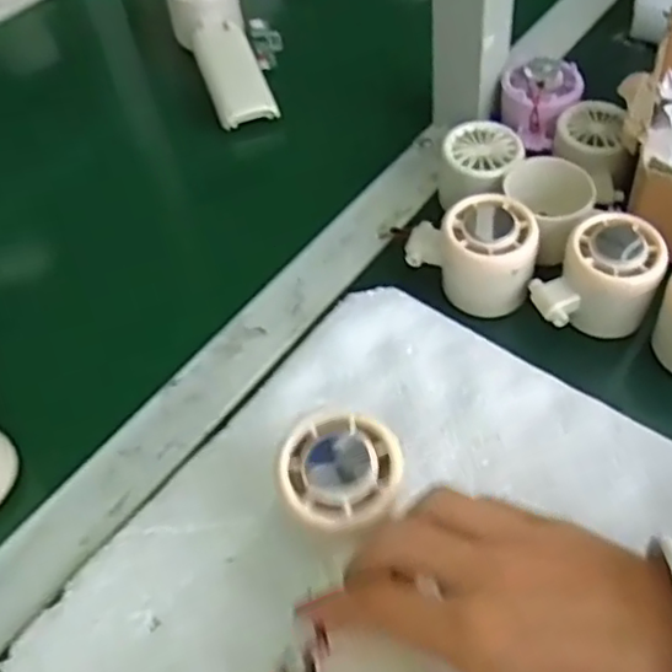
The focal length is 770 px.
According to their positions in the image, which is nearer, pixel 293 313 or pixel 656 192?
pixel 656 192

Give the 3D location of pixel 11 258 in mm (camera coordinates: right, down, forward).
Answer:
(-314, -78, 804)

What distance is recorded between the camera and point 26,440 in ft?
2.680

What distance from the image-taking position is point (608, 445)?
39.3 cm

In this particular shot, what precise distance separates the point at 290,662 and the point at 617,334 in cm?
25.2

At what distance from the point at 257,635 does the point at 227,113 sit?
37.8 cm

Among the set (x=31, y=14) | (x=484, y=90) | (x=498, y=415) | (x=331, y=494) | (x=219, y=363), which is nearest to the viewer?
(x=331, y=494)

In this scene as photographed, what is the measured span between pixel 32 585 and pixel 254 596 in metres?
0.111

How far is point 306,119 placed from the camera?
863mm

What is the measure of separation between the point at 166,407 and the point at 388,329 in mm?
132

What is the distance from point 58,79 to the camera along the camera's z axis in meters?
0.786

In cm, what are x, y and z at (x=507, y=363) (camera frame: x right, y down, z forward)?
(9.8, 1.5, 42.9)

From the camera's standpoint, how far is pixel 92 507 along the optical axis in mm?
414

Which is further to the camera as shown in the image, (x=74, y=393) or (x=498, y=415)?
(x=74, y=393)

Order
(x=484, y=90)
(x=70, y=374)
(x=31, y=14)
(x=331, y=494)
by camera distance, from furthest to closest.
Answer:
(x=70, y=374) > (x=31, y=14) > (x=484, y=90) > (x=331, y=494)

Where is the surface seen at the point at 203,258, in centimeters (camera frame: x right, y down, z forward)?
(-15.0, -9.0, 91.4)

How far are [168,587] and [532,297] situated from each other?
243 mm

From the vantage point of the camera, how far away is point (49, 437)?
0.828m

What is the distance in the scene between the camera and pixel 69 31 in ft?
2.540

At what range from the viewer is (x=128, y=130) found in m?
0.846

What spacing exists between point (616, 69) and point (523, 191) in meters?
0.238

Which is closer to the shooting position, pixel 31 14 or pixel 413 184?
pixel 413 184

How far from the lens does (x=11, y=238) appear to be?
2.629 ft
